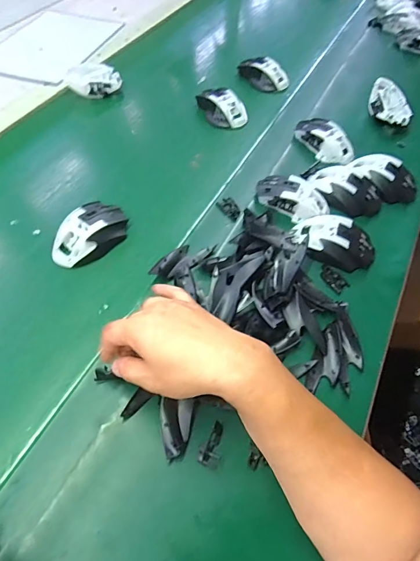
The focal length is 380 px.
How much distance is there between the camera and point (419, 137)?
27.85 inches

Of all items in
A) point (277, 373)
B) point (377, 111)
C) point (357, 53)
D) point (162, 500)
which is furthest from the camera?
point (357, 53)

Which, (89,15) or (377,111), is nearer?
(377,111)

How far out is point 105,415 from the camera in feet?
1.338

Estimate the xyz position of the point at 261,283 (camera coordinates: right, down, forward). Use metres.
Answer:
(0.069, 0.003, 0.509)

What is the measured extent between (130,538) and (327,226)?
1.443 feet

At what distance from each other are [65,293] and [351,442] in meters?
0.374

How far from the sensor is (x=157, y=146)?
0.674m

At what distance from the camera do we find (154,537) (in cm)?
35.9

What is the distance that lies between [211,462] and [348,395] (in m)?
0.174

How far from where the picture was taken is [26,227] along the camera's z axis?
1.828 ft

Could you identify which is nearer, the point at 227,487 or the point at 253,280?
the point at 227,487

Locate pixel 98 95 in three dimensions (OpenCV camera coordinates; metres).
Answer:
(-0.212, -0.350, 0.727)

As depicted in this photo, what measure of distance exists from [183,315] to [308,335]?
0.187 m

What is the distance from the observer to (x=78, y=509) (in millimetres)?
367

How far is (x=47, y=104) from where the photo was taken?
0.721 metres

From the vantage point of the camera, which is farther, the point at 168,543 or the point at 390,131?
the point at 390,131

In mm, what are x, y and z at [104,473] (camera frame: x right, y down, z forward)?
(-105, 193, 383)

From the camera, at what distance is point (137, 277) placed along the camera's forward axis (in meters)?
0.519

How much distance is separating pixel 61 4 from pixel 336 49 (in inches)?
26.22

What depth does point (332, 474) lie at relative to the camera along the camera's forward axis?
0.311m

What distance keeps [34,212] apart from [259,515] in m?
0.497

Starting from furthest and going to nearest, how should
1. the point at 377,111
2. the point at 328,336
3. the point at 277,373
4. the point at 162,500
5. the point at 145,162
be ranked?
the point at 377,111
the point at 145,162
the point at 328,336
the point at 162,500
the point at 277,373
